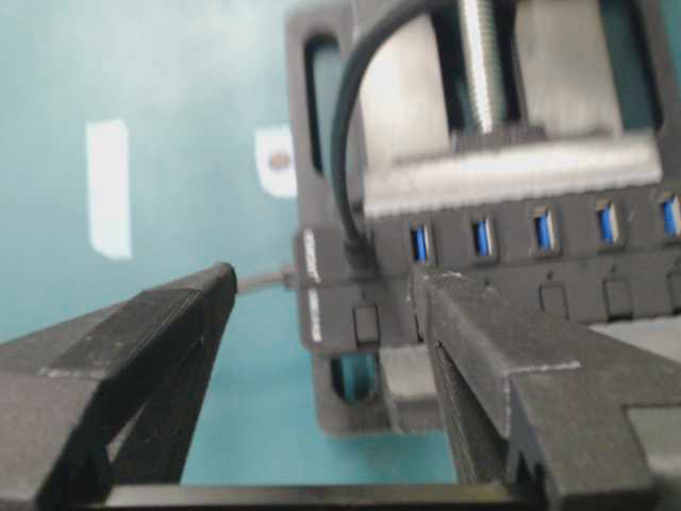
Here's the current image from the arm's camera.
[INFO] USB pixel: (264,281)
[INFO] camera range to the black vise seen at (303,151): 0.298 m
[INFO] spatial distance the fixed hub seen at (500,237) to the surface at (513,155): 0.030 m
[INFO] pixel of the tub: not in frame
